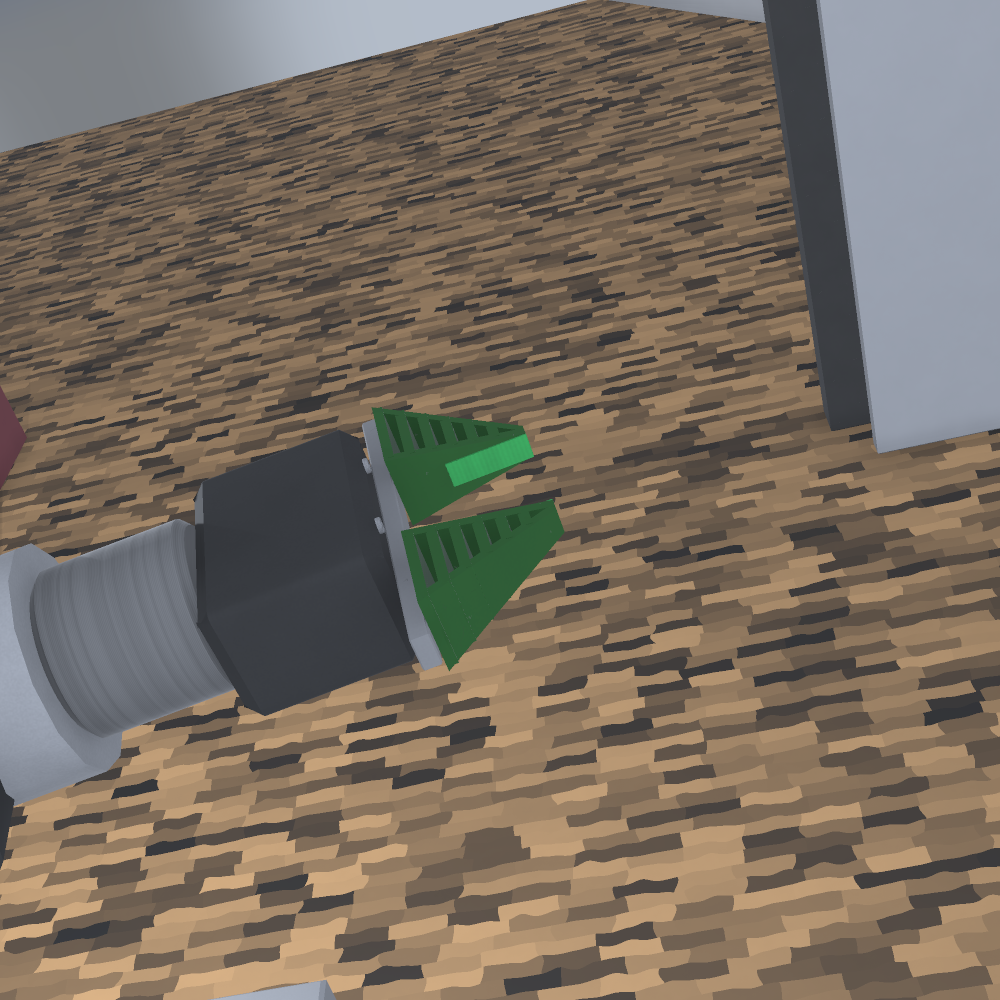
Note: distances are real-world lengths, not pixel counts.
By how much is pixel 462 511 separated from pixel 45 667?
1.976 m

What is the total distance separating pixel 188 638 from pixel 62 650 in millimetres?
37

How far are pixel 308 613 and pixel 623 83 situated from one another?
370.7 centimetres

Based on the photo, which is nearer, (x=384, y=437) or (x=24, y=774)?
(x=24, y=774)

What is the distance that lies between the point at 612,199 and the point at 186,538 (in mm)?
2959

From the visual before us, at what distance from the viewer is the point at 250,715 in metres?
2.101

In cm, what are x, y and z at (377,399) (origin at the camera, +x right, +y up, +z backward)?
(-23.8, 19.5, -279.4)

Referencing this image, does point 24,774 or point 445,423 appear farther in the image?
point 445,423

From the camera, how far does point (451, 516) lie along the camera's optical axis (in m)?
2.395

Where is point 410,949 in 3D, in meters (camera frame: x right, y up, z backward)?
(-0.104, -0.524, -1.676)

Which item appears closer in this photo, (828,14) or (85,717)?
(85,717)

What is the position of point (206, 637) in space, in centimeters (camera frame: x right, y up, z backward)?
(-8.5, -4.0, -41.5)

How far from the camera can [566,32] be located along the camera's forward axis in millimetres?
4415

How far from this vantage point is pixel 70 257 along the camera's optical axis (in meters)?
3.892

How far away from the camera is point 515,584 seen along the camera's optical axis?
0.421 metres

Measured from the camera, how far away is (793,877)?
1.622 metres

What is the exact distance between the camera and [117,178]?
4.357 meters

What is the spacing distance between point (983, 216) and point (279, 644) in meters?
1.811

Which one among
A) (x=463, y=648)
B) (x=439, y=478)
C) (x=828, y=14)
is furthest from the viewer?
(x=828, y=14)

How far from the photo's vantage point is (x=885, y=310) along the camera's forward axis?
209.2 cm

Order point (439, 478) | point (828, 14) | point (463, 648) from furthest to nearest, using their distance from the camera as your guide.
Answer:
point (828, 14)
point (439, 478)
point (463, 648)

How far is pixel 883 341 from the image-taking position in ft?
6.956
